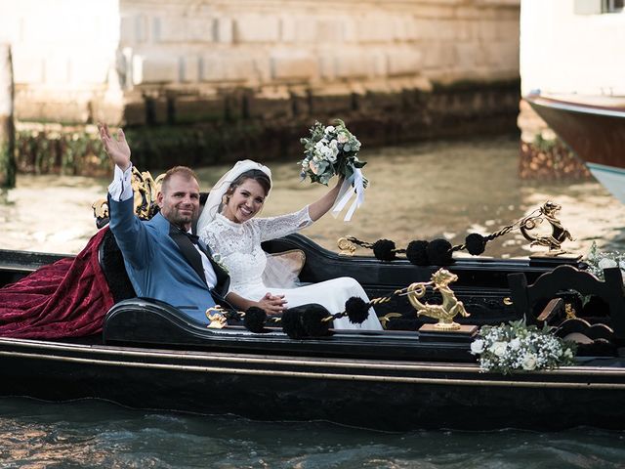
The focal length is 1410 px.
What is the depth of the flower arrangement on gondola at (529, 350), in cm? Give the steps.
Endpoints: (470, 353), (570, 344)
Real span ≈ 35.1 cm
Apparent span = √((570 - 470)² + (353 - 344)²) = 100 px
Distance = focal length × real span / apparent span = 1410 × 35.1 / 100 = 494.9 cm
